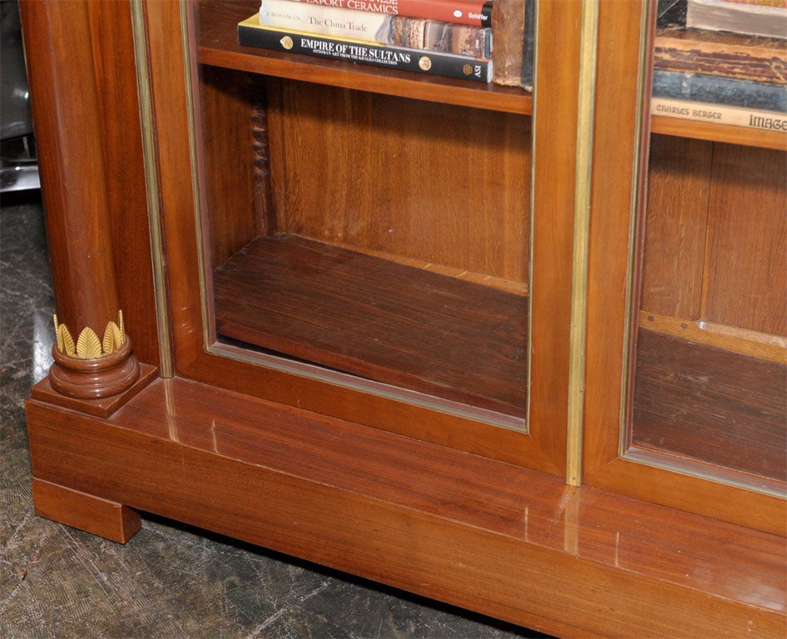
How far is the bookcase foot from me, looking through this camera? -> 1.95 meters.
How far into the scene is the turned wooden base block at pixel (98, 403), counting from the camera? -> 1.88 meters.
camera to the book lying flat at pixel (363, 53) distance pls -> 1.69 meters.
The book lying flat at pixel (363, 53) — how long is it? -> 0.25 meters.
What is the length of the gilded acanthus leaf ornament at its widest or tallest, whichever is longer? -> 0.07 meters.
